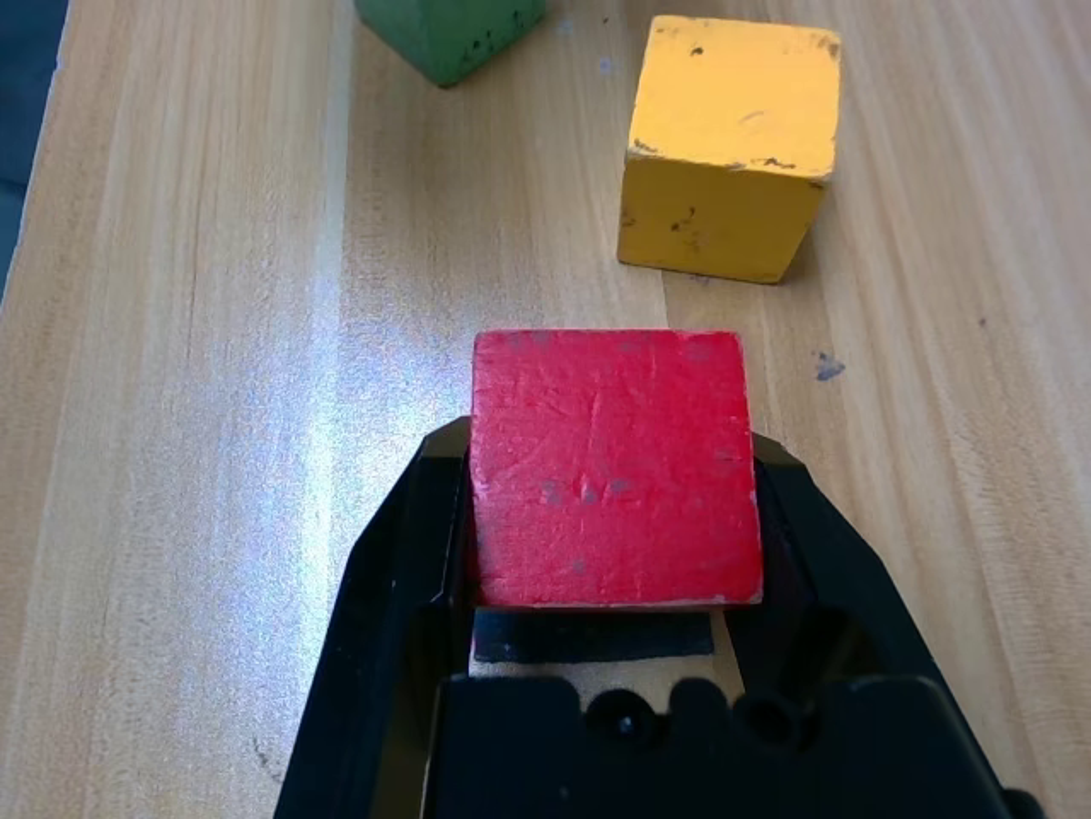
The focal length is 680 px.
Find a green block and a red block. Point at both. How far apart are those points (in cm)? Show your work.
Green block: at (445, 34), depth ≈ 17.4 cm
Red block: at (611, 451), depth ≈ 10.5 cm
Gap in the image plane ≈ 11.0 cm
Depth gap = 17.4 − 10.5 = 6.9 cm
Total distance = √(gap in the image plane² + depth gap²) = √(11.0² + 6.9²) = 13.0 cm
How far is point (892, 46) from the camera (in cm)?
17.9
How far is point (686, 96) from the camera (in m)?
0.139
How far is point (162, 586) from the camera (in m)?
0.145
